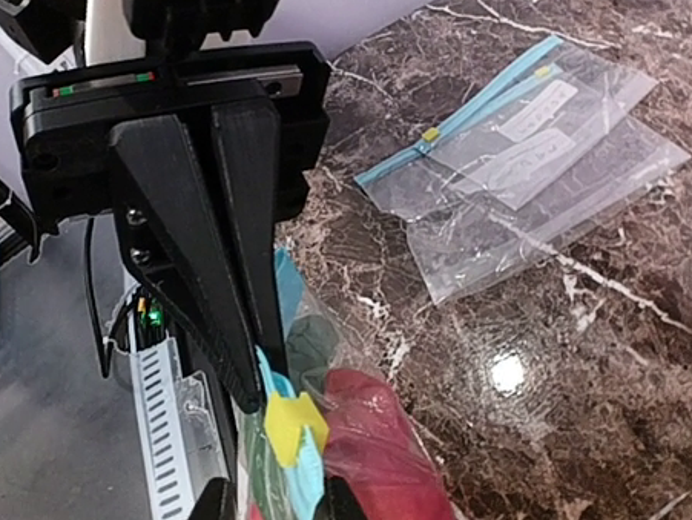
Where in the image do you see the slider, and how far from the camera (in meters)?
(293, 430), 0.091 meters

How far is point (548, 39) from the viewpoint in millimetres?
482

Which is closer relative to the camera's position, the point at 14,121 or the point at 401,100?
the point at 14,121

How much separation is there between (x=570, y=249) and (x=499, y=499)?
17.3 cm

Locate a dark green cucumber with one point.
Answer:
(306, 344)

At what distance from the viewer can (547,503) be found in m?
0.252

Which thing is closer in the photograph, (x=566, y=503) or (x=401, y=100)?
(x=566, y=503)

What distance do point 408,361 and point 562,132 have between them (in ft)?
0.753

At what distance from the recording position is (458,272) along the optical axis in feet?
1.189

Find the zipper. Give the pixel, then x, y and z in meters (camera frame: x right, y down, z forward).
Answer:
(304, 479), at (-0.007, 0.039, 0.088)

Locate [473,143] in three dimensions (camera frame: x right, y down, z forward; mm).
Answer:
(111, -99, 438)

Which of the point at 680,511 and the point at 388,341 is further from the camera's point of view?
the point at 388,341

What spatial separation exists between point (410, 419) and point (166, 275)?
0.681 ft

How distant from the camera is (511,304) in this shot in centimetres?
33.8

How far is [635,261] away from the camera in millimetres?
316

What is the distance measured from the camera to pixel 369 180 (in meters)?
0.459

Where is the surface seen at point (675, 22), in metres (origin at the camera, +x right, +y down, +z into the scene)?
(0.348, -0.234, 0.433)

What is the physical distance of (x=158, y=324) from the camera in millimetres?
459

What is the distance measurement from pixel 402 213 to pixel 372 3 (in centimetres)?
40.4

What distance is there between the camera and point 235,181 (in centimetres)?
13.4
